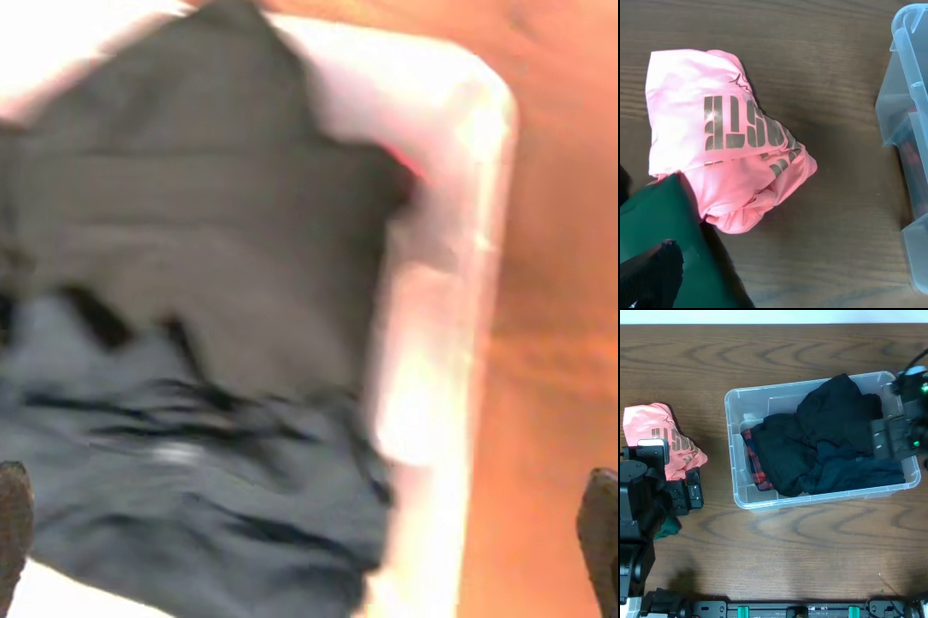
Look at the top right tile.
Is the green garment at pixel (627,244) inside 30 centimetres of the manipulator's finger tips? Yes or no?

yes

